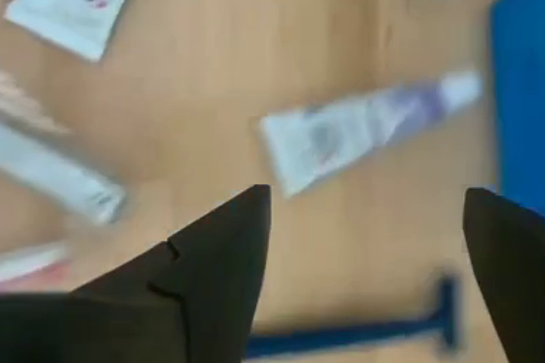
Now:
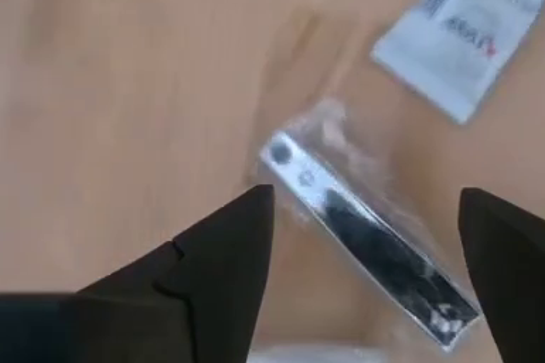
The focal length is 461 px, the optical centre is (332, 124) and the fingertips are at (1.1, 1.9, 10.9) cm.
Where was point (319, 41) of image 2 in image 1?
out of view
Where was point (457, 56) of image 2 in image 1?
[77, 10]
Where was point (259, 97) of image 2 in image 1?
out of view
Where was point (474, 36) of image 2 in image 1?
out of view
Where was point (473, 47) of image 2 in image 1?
[87, 2]
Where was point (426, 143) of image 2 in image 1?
[70, 82]
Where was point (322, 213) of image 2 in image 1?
out of view
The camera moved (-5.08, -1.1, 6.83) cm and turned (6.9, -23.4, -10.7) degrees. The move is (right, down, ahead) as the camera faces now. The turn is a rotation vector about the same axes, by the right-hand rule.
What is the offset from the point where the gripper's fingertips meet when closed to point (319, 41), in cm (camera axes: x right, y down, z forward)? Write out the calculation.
In image 1: out of view, so can't triangulate
Depth ≈ 15.3 cm
Right of the camera = (x − centre x) × depth / focal length = (319 − 332) × 15.3 / 461 = -0.4 cm
Down from the camera = (y − centre y) × depth / focal length = (41 − 124) × 15.3 / 461 = -2.8 cm
Offset = (right, down, depth) − fingertips = (-0.4, -2.8, 15.3) − (1.1, 1.9, 10.9) = (-1.5, -4.7, 4.4) cm
Would closing now pinch that exact spot? no
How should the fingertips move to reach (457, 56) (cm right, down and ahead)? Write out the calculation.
In image 1: (77, 10)
Lens distortion: small
Without the rotation = (77, 10) rotated by (-6.9, 23.4, 10.7) degrees = (306, 55)
Shift in x = 306 − 457 = -151 px
Pixels from centre = 306 − 332 = -26 px
Depth = (focal length × move right − pixels from centre × move ahead) / shift = (461 × (-5.08) − (-26) × 6.83) / (-151) = (-2341.88 − (-177.58)) / (-151) = -2164.3 / (-151) = 14.3 cm
Right of the camera = (x − centre x) × depth / focal length = (457 − 332) × 14.3 / 461 = 3.9 cm
Down from the camera = (y − centre y) × depth / focal length = (56 − 124) × 14.3 / 461 = -2.1 cm
Offset = (right, down, depth) − fingertips = (3.9, -2.1, 14.3) − (1.1, 1.9, 10.9) = (2.8, -4.0, 3.4) cm
Would closing now pinch that exact spot? no
